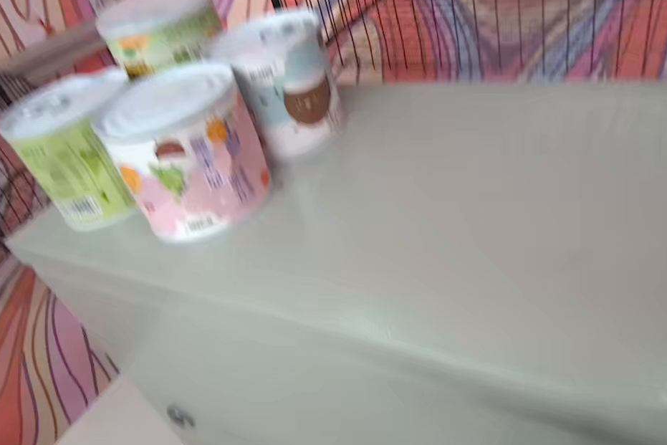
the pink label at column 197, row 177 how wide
Around 6.9 cm.

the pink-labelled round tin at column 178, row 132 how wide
Around 7.0 cm.

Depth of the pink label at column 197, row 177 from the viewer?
Around 24.3 cm.

